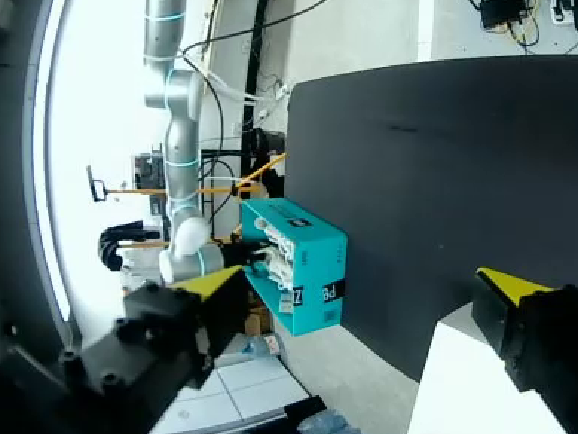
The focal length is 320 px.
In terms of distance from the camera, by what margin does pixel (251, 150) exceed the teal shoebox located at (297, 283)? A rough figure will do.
2264 millimeters
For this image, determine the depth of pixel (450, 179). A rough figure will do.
498 millimeters
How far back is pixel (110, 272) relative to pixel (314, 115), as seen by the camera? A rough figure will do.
2453 millimeters
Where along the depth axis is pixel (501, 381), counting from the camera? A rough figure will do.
298 millimeters
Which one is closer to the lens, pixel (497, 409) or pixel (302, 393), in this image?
pixel (497, 409)
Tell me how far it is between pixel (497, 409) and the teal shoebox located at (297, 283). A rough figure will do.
539 millimeters
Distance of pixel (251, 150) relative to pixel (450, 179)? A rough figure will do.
2682 millimeters
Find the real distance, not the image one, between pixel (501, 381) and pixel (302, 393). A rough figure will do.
3211 millimeters
